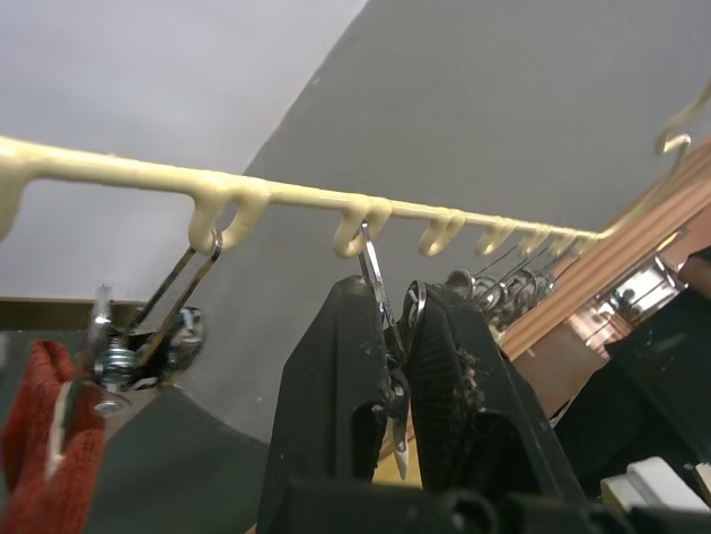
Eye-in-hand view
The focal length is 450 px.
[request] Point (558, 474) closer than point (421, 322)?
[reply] yes
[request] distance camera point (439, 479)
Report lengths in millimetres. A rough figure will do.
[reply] 70 millimeters
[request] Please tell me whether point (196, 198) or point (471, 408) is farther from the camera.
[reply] point (196, 198)
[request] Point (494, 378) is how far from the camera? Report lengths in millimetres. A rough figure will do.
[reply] 68 millimeters
